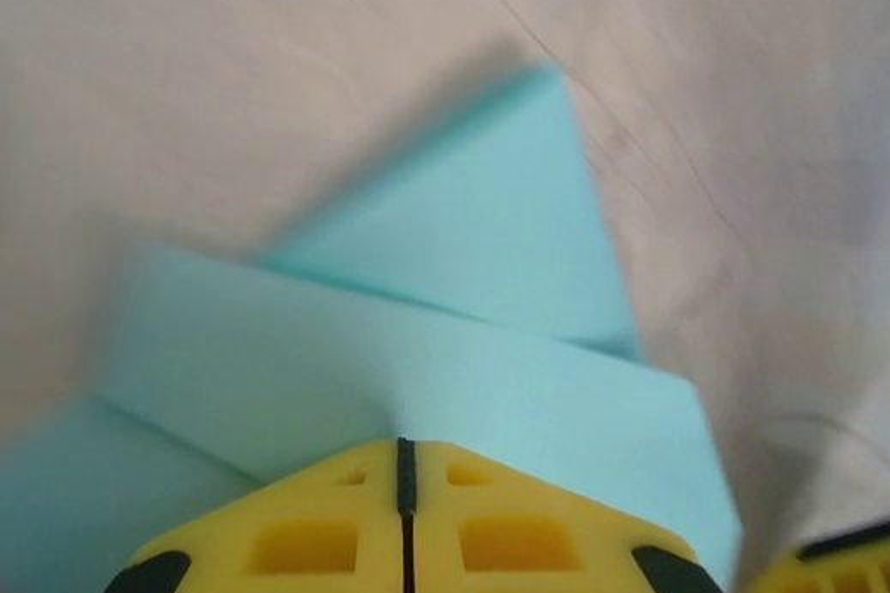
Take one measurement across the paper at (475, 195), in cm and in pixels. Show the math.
True size: about 3.7 cm
Edges: (447, 310), (505, 77)
Apparent size = sqrt((505 - 447)^2 + (310 - 77)^2) = 240 px
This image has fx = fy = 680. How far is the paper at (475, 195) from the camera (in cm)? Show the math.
Distance from the camera = focal length * true size / apparent size = 680 * 3.7 / 240 = 10.5 cm
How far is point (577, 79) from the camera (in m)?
0.12
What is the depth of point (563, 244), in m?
0.12
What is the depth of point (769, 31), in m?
0.16
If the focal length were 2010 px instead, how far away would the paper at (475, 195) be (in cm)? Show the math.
Distance from the camera = focal length * true size / apparent size = 2010 * 3.7 / 240 = 31.0 cm
